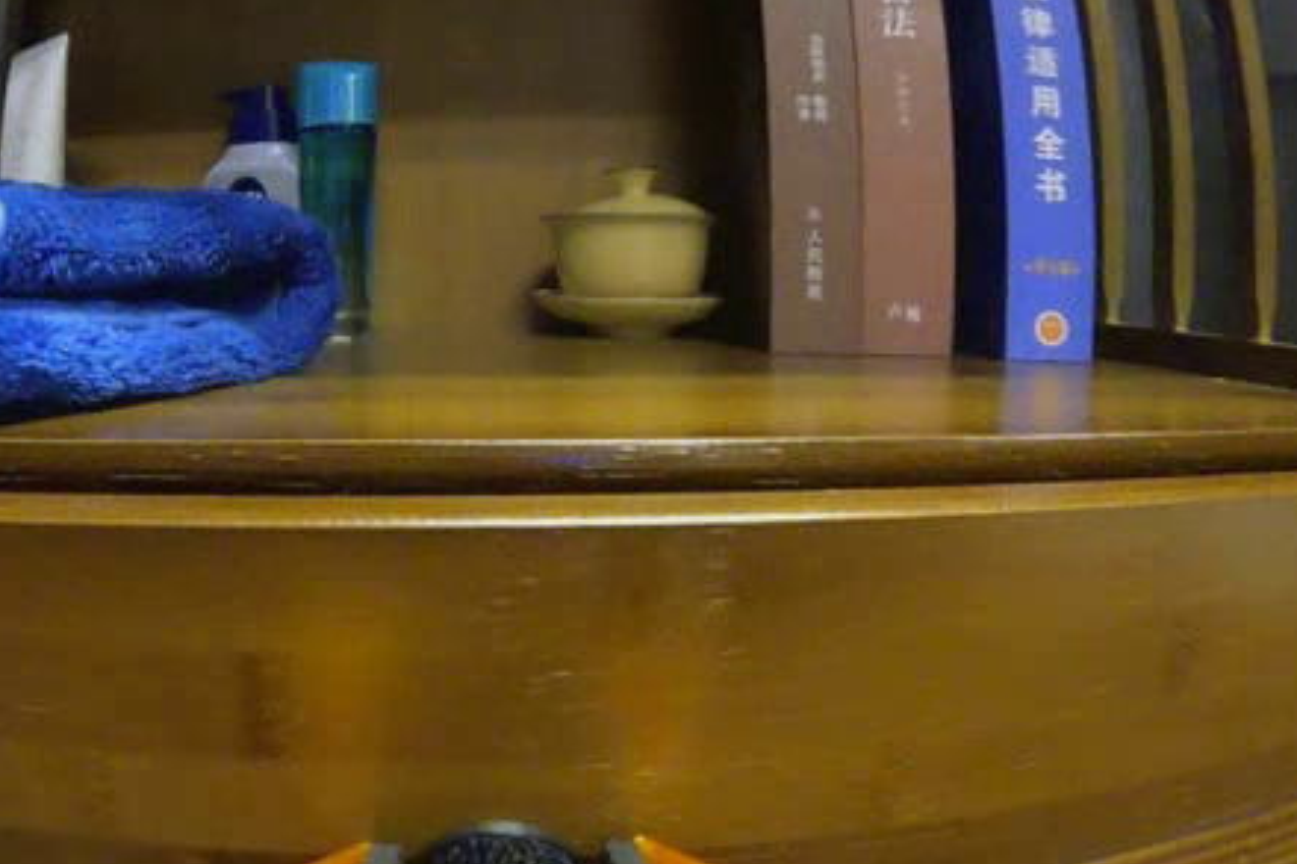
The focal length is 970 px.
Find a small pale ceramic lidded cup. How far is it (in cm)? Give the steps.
Position in the image: (629, 237)
Edge pixels: (552, 255), (708, 255)
Apparent span = 708 - 552 = 156 px
True span ~ 6.8 cm
Depth = focal length * true span / apparent span = 970 * 6.8 / 156 = 42.3 cm
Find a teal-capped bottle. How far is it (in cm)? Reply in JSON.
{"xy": [334, 181], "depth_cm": 40.5}
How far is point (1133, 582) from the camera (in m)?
0.150
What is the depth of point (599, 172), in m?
0.481
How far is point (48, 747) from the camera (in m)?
0.145
